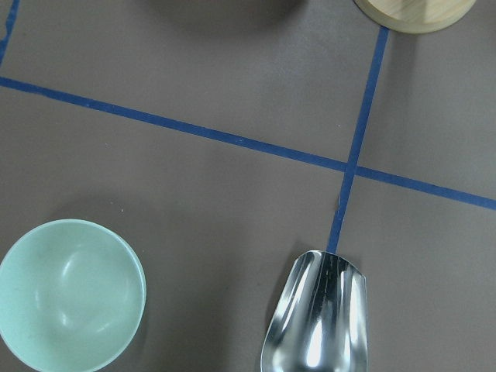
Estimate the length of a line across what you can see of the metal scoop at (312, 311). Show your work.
Real size ≈ 9.0 cm
Edges: (275, 311), (366, 311)
Size in the image = 366 - 275 = 91 px
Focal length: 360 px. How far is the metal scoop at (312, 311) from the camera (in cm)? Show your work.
Distance from the camera = focal length * real size / size in the image = 360 * 9.0 / 91 = 35.6 cm
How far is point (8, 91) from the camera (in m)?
0.387
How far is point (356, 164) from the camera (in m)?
0.375
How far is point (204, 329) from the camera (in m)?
0.363
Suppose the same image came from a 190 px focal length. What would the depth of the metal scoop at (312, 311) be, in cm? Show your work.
Distance from the camera = focal length * real size / size in the image = 190 * 9.0 / 91 = 18.8 cm
